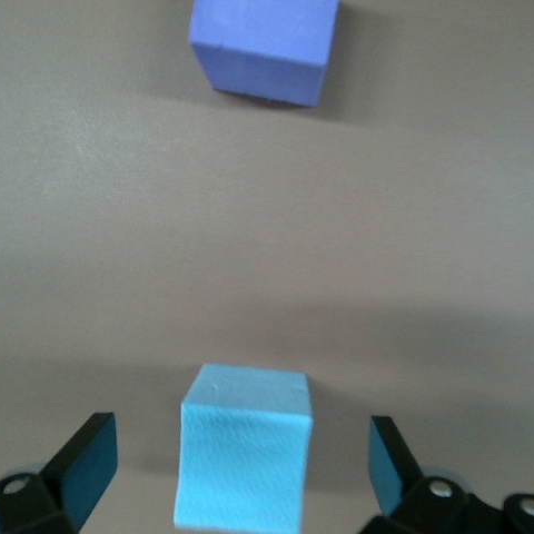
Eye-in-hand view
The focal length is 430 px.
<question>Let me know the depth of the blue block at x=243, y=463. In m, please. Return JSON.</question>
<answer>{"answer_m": 0.194}</answer>
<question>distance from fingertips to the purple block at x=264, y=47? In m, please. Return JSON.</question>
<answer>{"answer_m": 0.153}</answer>
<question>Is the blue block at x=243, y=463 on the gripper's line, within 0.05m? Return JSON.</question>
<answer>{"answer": true}</answer>
